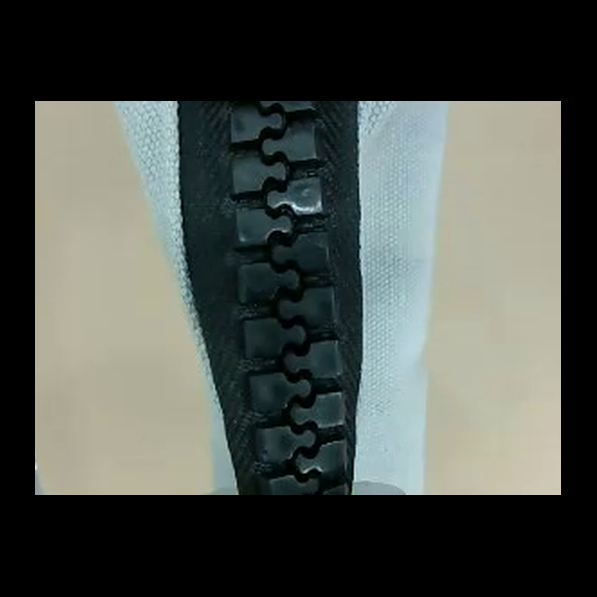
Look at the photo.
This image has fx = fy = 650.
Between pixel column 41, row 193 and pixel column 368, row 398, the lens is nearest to pixel column 368, row 398.
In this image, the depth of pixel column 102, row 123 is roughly 33.2cm.
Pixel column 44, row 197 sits 34.0cm from the camera.
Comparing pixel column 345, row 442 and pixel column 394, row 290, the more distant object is pixel column 394, row 290.
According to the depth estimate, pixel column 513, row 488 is 39.6cm from the camera.
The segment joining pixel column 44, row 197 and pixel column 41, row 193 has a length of 0.3cm.
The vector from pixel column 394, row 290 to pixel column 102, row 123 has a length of 26.1cm.
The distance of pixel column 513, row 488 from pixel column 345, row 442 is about 34.3cm.
